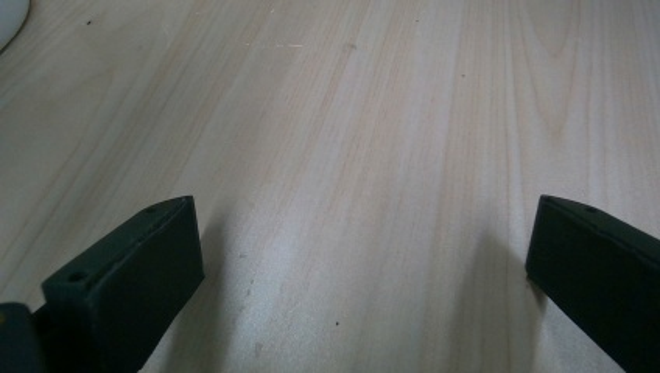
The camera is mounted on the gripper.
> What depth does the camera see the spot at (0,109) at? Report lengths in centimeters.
12 centimeters
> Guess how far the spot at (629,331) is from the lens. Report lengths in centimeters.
6 centimeters
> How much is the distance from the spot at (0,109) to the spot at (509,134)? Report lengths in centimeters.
18 centimeters
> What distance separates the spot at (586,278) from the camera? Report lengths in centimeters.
7 centimeters
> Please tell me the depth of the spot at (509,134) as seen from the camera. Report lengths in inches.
5 inches
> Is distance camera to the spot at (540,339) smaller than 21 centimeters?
Yes
